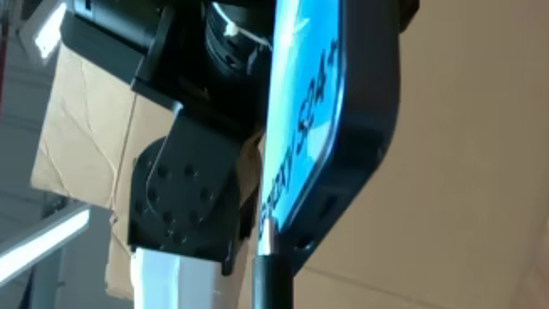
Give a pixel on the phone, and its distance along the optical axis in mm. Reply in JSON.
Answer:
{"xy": [328, 56], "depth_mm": 71}

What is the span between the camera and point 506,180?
2.695ft

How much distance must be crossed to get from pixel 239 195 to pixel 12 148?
13.031 ft

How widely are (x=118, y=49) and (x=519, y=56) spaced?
2.190ft

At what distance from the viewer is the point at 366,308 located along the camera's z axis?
0.903 metres

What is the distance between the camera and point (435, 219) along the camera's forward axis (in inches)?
33.65

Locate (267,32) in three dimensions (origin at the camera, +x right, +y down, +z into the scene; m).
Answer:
(-0.003, -0.051, 0.231)

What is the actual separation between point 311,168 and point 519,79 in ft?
2.657

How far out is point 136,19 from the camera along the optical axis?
28.2 centimetres

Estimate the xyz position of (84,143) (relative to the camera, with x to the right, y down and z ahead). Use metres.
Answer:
(-0.321, -0.017, 0.930)

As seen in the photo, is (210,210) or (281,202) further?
(210,210)

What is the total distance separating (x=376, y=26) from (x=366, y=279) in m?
0.870

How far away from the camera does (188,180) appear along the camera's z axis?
28.0 cm

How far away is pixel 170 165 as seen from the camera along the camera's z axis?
0.280 m

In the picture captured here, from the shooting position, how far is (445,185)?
2.762 feet

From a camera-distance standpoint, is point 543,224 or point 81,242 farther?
point 81,242

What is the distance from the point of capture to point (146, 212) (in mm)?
288

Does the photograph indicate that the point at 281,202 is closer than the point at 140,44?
Yes
